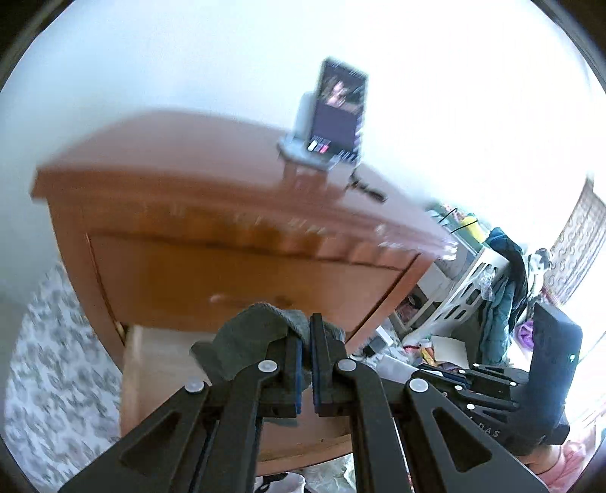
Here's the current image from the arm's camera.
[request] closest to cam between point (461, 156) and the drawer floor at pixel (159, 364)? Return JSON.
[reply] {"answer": "drawer floor at pixel (159, 364)"}
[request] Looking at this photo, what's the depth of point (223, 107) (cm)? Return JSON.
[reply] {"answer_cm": 40.2}
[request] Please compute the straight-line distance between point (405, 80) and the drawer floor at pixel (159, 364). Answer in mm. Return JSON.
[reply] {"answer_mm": 822}
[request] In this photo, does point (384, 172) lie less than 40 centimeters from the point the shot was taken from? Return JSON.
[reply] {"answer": false}
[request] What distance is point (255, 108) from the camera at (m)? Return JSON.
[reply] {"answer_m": 0.423}
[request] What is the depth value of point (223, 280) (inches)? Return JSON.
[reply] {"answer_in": 9.1}
